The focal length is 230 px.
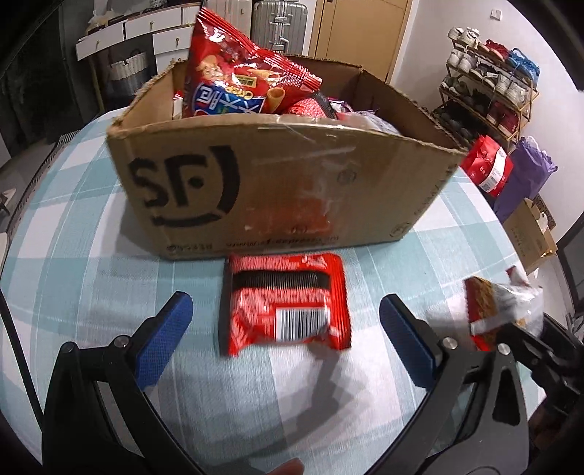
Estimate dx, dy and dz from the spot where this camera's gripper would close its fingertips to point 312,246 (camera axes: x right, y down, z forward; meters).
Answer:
(0.018, -0.026, 0.023)

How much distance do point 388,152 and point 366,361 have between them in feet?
0.399

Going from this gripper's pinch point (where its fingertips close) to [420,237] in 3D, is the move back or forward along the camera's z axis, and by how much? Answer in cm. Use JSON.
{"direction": "forward", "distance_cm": 5.6}

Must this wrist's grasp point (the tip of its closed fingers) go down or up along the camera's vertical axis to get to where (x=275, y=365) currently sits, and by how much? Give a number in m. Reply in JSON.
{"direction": "down", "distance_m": 0.043}

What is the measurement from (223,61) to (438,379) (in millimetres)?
159

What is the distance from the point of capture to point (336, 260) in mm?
136

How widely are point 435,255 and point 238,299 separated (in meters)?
0.176

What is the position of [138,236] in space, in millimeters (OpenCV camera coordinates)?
(-120, 3, 152)

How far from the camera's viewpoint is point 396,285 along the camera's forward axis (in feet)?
0.506

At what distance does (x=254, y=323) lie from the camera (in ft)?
0.347

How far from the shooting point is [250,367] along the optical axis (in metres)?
0.112

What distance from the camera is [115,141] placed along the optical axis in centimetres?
6.1

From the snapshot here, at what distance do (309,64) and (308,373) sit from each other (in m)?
0.248

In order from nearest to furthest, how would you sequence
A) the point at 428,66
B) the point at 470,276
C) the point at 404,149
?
the point at 404,149
the point at 470,276
the point at 428,66

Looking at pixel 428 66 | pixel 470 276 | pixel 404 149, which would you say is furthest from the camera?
pixel 428 66

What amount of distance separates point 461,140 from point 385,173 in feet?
5.547

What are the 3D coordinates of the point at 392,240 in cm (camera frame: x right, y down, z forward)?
(8.9, 0.6, 17.4)

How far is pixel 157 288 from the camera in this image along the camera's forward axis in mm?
132

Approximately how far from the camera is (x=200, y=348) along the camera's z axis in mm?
114

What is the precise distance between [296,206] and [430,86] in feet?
8.289

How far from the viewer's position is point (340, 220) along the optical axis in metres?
0.131

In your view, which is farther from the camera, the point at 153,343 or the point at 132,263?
the point at 132,263

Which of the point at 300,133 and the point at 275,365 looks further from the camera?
the point at 275,365

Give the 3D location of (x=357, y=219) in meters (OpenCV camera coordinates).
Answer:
(0.043, -0.008, 0.134)

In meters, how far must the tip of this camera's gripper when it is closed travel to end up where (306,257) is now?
0.024

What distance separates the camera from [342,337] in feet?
0.354

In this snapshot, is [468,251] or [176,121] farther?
[468,251]
